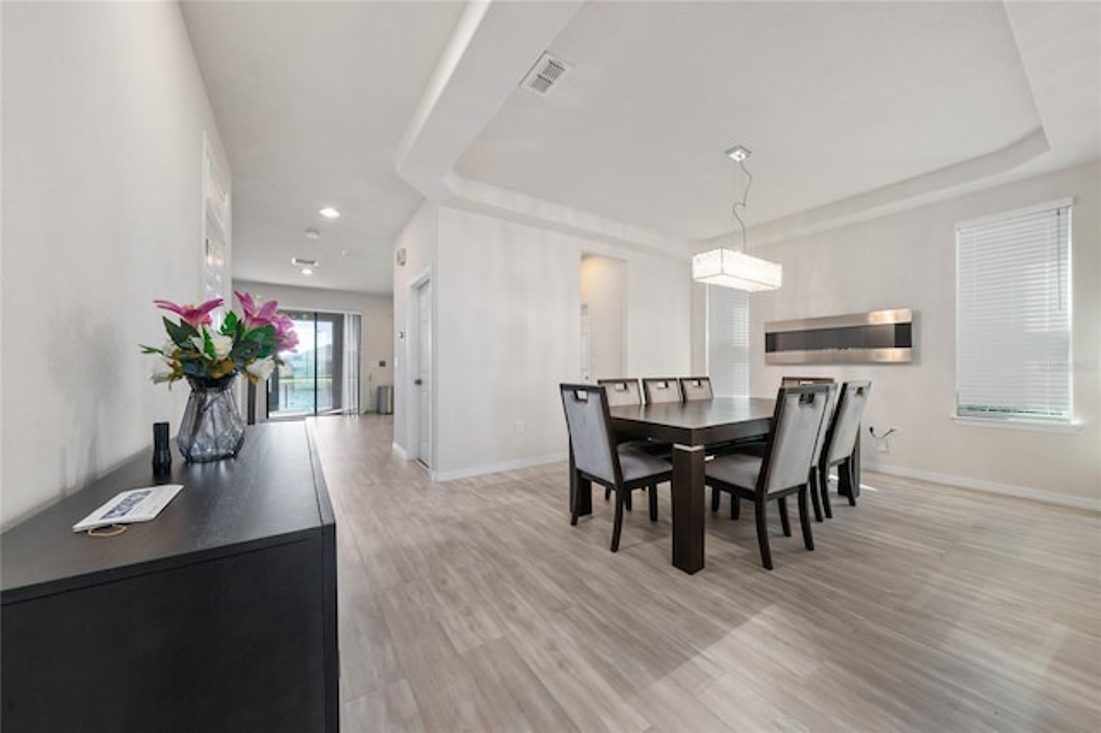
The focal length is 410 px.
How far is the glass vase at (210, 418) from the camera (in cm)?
123.9
